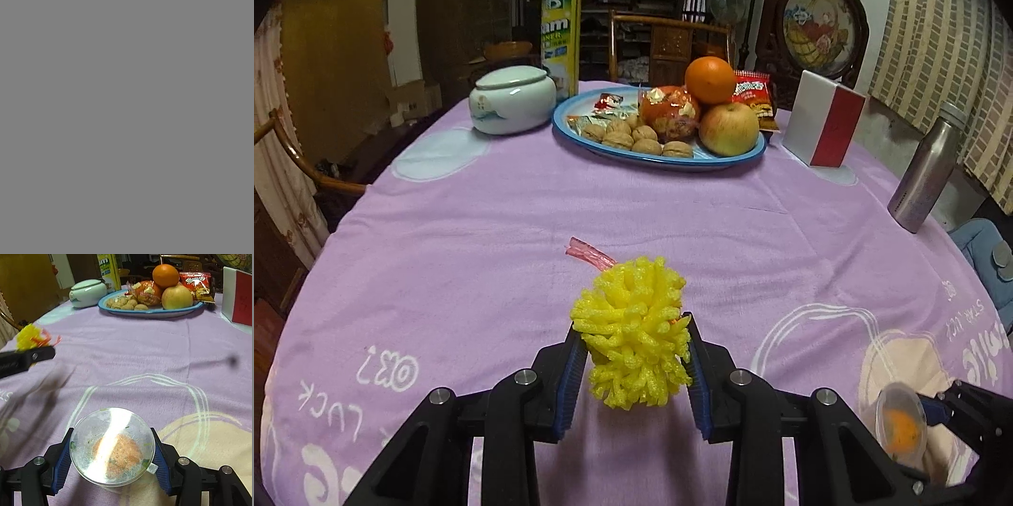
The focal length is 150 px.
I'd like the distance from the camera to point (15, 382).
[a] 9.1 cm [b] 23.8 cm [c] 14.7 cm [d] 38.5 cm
b
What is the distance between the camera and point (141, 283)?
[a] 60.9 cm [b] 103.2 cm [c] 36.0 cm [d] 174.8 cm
c
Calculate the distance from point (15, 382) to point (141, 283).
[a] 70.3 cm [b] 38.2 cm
b
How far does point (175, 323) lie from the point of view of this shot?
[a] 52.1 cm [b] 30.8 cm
b
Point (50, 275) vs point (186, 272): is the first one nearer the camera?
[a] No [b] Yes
a
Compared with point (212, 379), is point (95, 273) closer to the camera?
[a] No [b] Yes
a
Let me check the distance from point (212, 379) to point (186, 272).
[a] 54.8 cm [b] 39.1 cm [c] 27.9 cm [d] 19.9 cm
b
